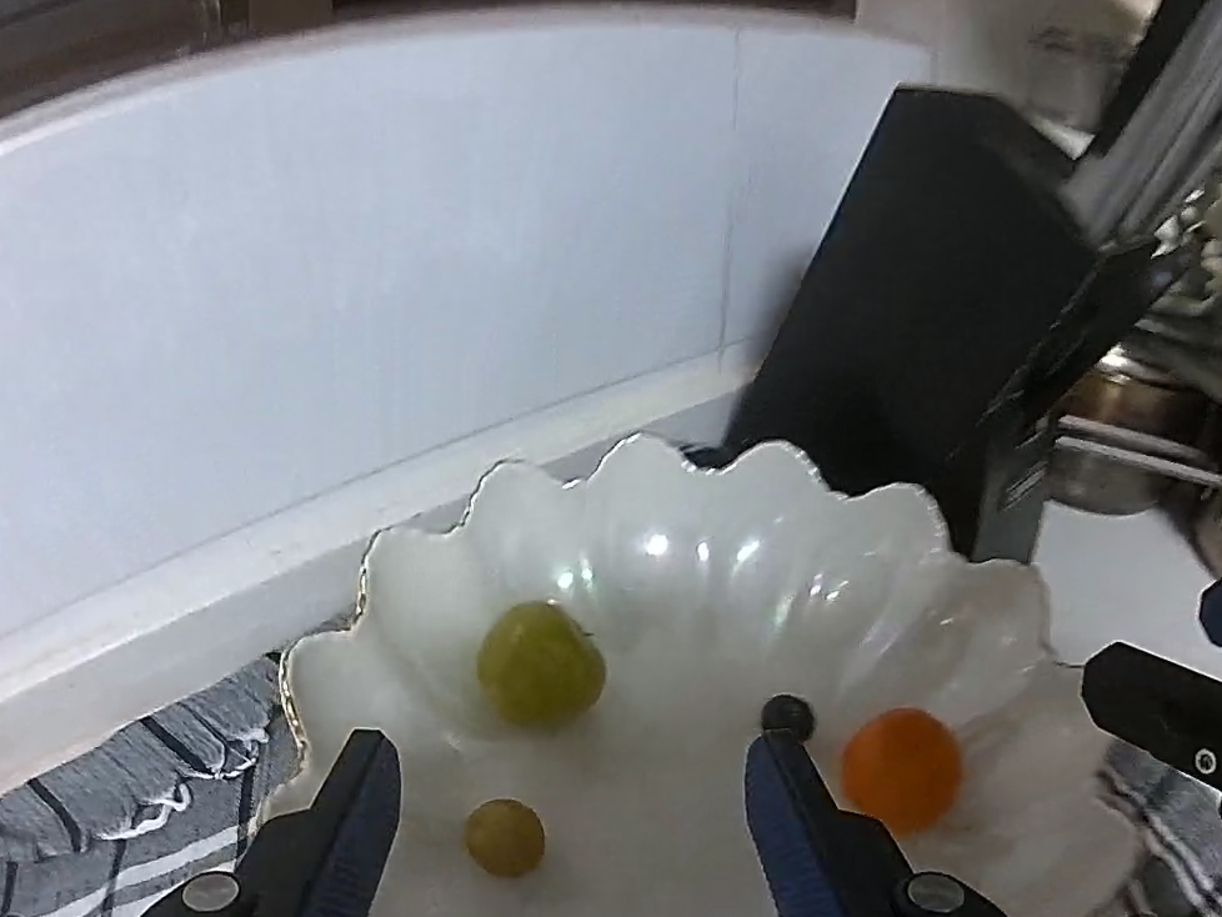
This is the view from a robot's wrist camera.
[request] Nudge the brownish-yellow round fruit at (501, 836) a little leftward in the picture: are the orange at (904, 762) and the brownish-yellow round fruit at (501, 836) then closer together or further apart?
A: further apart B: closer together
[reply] A
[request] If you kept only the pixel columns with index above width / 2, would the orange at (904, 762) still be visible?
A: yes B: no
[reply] A
